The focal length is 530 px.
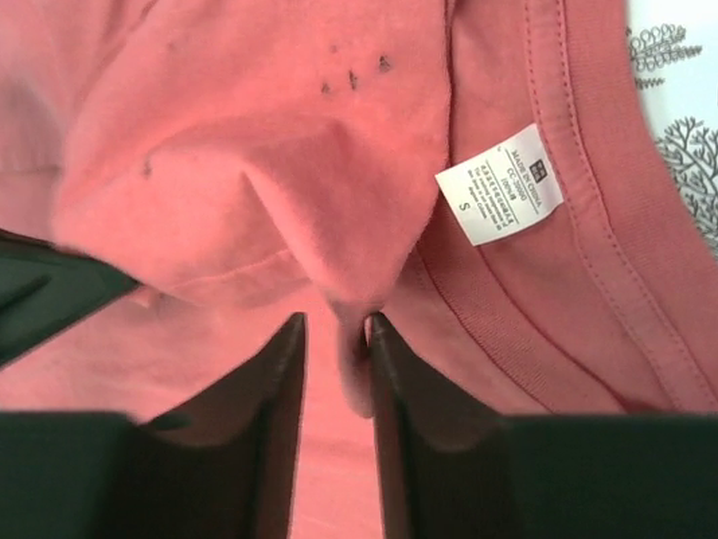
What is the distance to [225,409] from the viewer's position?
0.081 meters

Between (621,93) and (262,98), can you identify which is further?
(262,98)

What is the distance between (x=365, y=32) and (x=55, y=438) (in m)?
0.159

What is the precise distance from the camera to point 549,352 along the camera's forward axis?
0.178 metres

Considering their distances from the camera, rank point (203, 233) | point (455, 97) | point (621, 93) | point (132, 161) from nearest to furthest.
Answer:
1. point (621, 93)
2. point (455, 97)
3. point (203, 233)
4. point (132, 161)

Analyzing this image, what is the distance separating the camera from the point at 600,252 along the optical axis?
156mm

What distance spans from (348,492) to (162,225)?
0.527ft

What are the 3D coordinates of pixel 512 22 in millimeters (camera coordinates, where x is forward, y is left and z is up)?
(146, -43, 69)

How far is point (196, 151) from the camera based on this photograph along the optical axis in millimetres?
182

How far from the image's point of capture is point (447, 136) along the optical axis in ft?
0.549

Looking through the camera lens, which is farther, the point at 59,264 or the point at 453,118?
the point at 59,264

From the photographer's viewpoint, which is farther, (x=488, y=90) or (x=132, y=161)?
(x=132, y=161)

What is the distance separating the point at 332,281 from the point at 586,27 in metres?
0.094

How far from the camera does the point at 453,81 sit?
16.2 centimetres

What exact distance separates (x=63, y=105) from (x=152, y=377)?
172 millimetres

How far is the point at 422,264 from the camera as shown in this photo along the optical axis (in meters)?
0.192

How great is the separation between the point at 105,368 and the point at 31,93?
0.191 m

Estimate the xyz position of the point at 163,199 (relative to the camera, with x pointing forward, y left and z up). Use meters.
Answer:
(0.195, 0.074, 0.026)

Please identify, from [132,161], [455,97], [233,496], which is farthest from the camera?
[132,161]

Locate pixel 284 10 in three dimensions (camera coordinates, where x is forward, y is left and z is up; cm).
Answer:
(17.8, 2.6, 8.9)

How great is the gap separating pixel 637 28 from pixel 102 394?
400mm

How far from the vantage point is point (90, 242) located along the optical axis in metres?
0.219

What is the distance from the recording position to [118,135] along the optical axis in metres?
0.221
